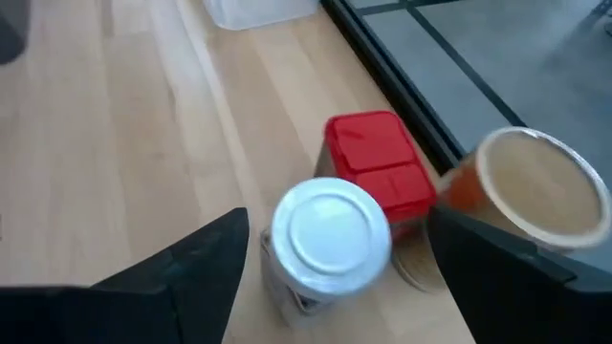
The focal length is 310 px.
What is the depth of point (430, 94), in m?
1.555
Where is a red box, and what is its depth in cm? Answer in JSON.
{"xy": [378, 177], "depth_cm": 15.6}
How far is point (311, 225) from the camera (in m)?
0.111
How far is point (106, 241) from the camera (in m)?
0.204
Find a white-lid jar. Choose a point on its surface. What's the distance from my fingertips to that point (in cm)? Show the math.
Where the fingertips would meet: pixel (336, 226), depth ≈ 10.9 cm
White-lid jar: pixel (330, 234), depth ≈ 11.0 cm
Ahead = object depth − fingertip depth = 11.0 − 10.9 = 0.1 cm
Right of the fingertips ≈ -0.2 cm
Down from the fingertips ≈ 0.3 cm
Total distance = √(ahead² + right² + down²) = √(0.1² + (-0.2)² + 0.3²) = 0.4 cm
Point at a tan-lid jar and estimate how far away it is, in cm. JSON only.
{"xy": [535, 182], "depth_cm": 13.3}
